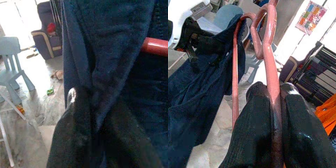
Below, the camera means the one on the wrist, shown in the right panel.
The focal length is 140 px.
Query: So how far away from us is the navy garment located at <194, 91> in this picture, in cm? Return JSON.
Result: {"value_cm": 32.1}
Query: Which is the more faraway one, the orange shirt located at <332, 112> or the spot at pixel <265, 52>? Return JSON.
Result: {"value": "orange shirt located at <332, 112>"}
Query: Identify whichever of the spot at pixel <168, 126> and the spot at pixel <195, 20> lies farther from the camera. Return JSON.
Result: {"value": "spot at pixel <168, 126>"}
